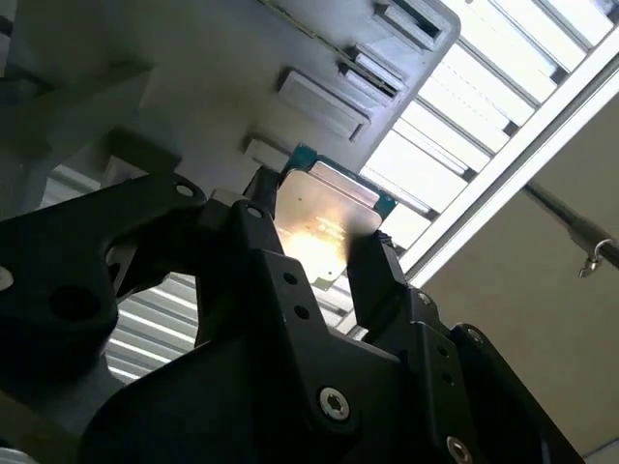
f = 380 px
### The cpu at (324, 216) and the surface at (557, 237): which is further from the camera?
The surface at (557, 237)

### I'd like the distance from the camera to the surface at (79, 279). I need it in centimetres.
About 6.5 cm

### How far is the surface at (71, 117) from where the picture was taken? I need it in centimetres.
About 14.4 cm

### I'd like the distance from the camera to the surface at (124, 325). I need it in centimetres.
About 34.5 cm

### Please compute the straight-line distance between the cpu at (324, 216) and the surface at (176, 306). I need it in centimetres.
About 23.8 cm

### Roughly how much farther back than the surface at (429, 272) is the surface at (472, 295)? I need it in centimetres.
About 110.2 cm

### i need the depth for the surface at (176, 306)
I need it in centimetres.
About 33.5 cm

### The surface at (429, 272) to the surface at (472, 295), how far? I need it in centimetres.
About 123.2 cm

